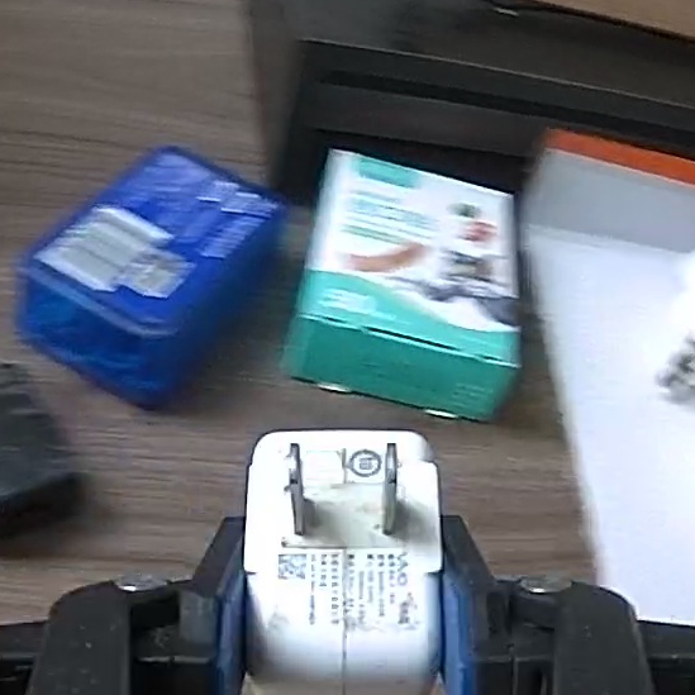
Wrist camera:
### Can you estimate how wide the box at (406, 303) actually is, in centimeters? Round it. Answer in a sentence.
The box at (406, 303) measures 7 centimeters across.

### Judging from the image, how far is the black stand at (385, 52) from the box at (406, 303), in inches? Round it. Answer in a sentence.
Measured in 3D, the distance from the black stand at (385, 52) to the box at (406, 303) is 4 inches.

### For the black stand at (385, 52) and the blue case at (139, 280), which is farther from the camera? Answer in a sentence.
Between the black stand at (385, 52) and the blue case at (139, 280), the greater distance from the camera belongs to the black stand.

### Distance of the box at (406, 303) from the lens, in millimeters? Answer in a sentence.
Seen from the camera, the box at (406, 303) lies at a depth of 311 millimeters.

